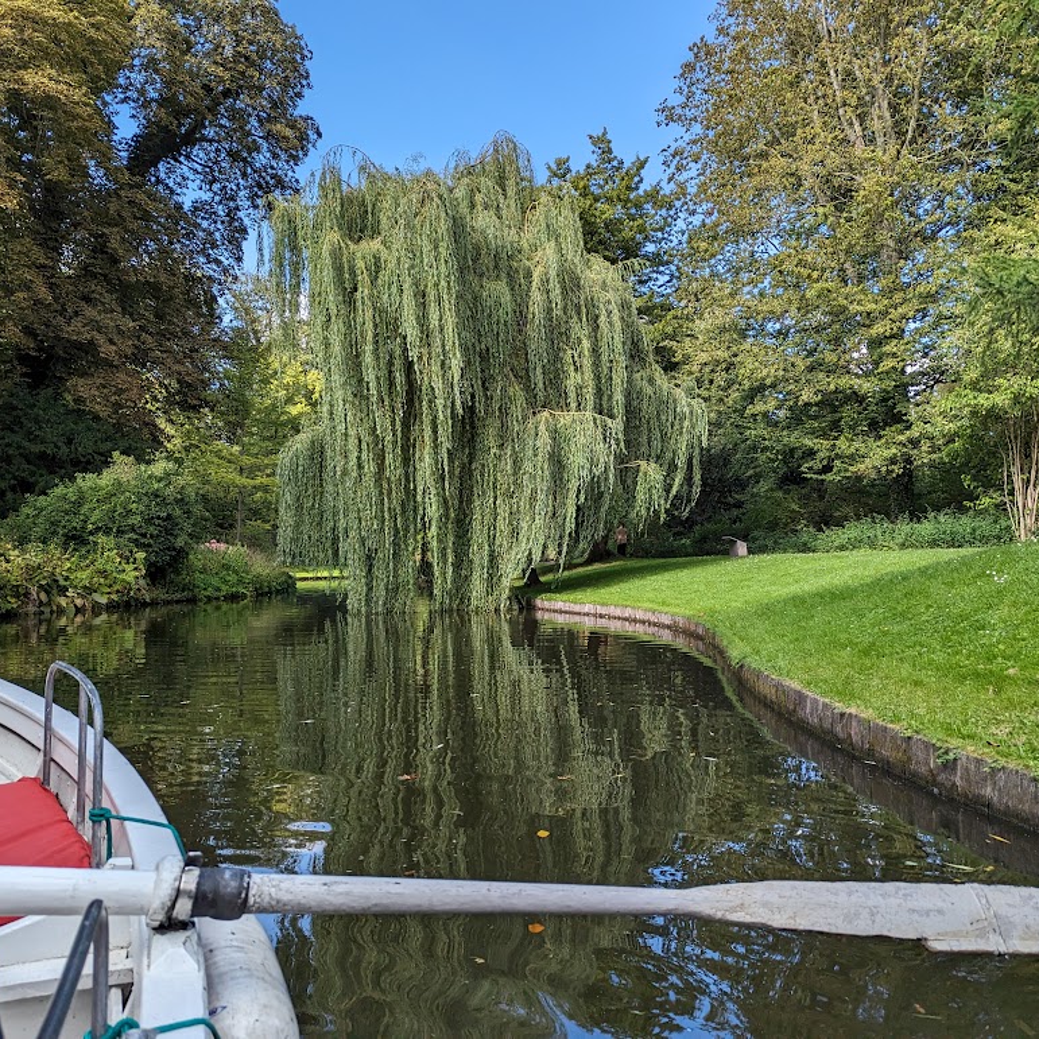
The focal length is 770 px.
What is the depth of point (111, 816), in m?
2.557
